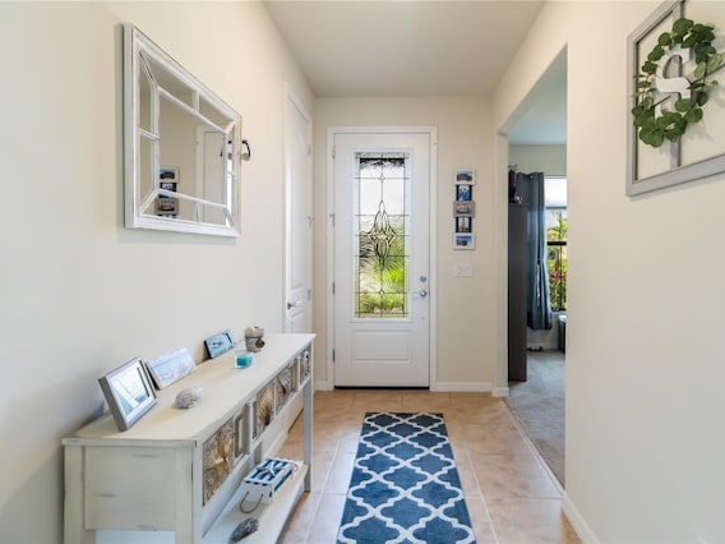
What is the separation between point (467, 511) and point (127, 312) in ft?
5.79

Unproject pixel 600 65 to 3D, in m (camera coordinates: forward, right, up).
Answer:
(1.60, 0.98, 0.84)

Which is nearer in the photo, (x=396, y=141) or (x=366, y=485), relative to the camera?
(x=366, y=485)

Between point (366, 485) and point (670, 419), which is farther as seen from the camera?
point (366, 485)

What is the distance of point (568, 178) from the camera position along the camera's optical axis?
6.36ft

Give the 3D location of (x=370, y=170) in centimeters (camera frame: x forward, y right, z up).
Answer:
(370, 8, 94)

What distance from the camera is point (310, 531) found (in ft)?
5.97

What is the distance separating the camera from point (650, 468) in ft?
4.18

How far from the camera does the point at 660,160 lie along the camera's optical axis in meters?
1.22

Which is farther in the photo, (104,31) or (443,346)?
(443,346)

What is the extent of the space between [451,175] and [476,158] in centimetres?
27

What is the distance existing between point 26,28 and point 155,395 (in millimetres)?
928

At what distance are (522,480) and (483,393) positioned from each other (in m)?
1.41

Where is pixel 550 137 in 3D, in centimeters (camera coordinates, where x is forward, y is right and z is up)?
(476, 229, 163)

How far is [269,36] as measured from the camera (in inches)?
96.4

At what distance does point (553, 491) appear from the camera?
209cm

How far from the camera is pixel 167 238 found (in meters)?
1.40

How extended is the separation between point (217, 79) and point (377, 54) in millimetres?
1498

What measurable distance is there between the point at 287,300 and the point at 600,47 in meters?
2.20

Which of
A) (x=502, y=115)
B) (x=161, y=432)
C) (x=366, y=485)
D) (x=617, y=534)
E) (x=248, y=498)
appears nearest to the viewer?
(x=161, y=432)

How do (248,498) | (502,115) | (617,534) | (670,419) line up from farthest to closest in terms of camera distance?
(502,115)
(248,498)
(617,534)
(670,419)

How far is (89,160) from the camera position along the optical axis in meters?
1.05

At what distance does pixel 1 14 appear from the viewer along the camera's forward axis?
32.7 inches
